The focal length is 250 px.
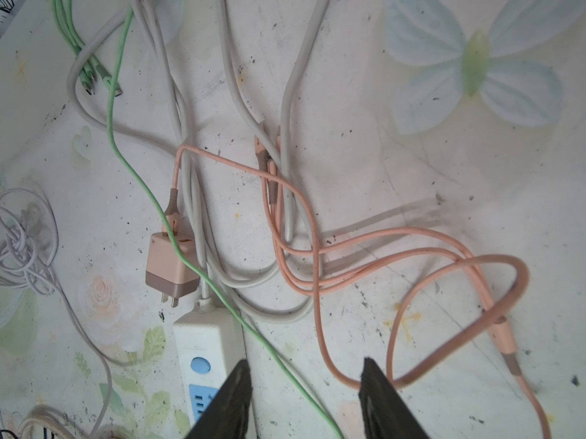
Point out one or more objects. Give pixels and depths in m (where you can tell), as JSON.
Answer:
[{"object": "peach cable", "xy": [455, 258]}, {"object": "peach charger plug", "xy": [171, 266], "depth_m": 0.212}, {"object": "white power strip", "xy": [204, 342], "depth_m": 0.198}]

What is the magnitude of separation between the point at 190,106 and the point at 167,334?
21.1 centimetres

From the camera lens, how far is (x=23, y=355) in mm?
387

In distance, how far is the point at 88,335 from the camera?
31.5cm

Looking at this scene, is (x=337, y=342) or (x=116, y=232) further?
(x=116, y=232)

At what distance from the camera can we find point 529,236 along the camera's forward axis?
0.134 metres

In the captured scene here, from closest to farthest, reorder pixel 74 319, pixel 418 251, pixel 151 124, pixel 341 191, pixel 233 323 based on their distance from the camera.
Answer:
1. pixel 418 251
2. pixel 341 191
3. pixel 233 323
4. pixel 151 124
5. pixel 74 319

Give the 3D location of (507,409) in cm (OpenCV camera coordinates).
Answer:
(13.7, 11.3, 14.3)

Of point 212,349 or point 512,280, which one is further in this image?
point 212,349

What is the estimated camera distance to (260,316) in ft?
0.674

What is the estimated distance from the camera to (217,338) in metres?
0.193

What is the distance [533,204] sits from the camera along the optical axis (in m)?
0.133

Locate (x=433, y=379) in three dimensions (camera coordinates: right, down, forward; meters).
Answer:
(0.097, 0.104, 0.159)

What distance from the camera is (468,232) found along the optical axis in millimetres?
146

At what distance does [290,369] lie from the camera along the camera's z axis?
20.4 centimetres

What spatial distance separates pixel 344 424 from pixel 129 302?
9.78 inches

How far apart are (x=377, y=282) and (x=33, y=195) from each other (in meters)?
0.429

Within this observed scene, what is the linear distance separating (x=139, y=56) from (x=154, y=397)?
12.98 inches
